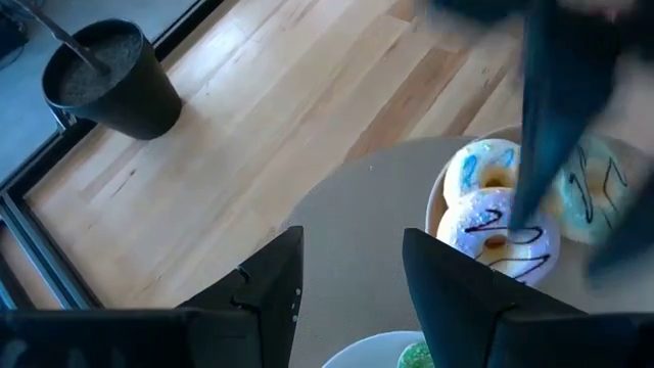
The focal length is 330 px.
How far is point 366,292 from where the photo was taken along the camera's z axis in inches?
11.60

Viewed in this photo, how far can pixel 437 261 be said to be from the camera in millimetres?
81

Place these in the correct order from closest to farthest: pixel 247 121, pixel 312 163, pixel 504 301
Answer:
pixel 504 301 → pixel 312 163 → pixel 247 121

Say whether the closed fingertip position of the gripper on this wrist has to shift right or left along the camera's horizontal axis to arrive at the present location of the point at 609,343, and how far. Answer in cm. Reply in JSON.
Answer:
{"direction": "right", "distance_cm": 2.3}

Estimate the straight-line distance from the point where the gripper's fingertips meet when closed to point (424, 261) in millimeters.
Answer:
26

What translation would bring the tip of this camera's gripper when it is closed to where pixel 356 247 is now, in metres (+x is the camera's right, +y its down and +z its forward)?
(0.015, 0.038, 0.203)

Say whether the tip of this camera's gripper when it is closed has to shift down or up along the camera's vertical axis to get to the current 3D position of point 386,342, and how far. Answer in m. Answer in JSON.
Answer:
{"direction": "down", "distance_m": 0.102}

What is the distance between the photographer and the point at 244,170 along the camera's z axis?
37.3 cm

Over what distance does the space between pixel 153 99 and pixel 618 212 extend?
0.45 metres

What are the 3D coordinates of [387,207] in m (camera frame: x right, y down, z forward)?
(0.057, 0.019, 0.322)

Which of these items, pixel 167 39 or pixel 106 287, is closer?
pixel 106 287

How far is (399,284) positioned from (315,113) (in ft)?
0.69

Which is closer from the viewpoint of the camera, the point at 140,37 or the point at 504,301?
the point at 504,301

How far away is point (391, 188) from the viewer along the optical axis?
0.33 meters

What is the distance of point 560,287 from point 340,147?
9.17 inches

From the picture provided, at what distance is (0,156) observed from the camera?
1.56 metres

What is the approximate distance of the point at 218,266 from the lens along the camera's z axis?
33.4 centimetres

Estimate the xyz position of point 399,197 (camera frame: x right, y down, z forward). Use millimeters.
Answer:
(68, 10, 323)

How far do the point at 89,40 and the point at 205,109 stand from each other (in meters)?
0.14

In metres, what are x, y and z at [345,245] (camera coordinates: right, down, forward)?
(0.016, 0.055, 0.315)

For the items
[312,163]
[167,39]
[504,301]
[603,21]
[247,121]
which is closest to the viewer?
[504,301]

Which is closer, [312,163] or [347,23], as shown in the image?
[312,163]

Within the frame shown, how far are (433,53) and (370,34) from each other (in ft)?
0.28

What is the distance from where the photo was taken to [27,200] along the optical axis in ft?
1.38

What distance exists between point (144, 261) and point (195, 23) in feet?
1.15

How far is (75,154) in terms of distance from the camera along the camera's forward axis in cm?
43.6

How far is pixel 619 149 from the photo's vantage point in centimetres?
27.1
